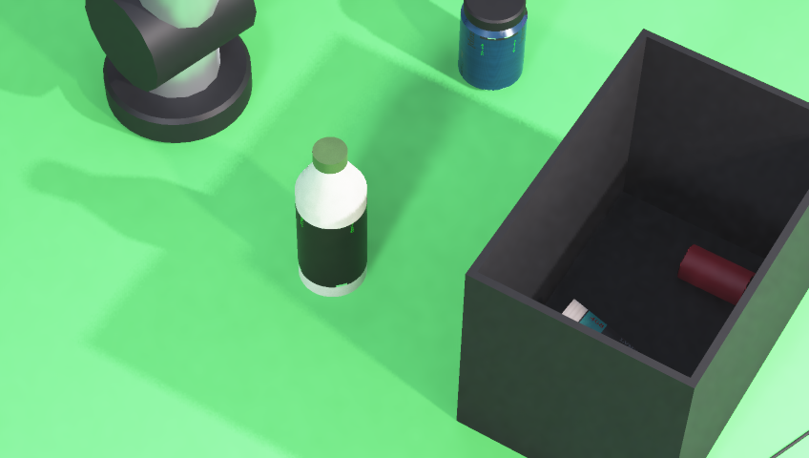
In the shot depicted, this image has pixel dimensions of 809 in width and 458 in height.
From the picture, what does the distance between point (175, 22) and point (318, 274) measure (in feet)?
0.85

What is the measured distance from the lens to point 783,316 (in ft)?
6.25

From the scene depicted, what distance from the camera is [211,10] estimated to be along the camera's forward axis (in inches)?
77.31

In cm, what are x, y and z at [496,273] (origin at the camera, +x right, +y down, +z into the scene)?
(7.4, 3.6, 176.2)

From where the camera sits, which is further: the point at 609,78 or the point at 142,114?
the point at 142,114

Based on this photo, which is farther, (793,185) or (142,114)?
(142,114)

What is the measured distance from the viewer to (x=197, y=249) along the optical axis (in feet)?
6.53

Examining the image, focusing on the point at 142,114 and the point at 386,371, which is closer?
the point at 386,371

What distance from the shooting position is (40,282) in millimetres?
1966

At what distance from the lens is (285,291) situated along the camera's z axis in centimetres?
196.3

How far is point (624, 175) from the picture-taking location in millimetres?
2007

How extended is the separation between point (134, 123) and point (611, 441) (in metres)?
0.57

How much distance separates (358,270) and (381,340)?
0.07 metres

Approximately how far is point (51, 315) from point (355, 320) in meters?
0.27

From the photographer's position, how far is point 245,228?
2004mm

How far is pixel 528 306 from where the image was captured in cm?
169.3

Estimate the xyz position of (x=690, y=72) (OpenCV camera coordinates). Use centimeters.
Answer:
(24.2, -13.3, 185.8)
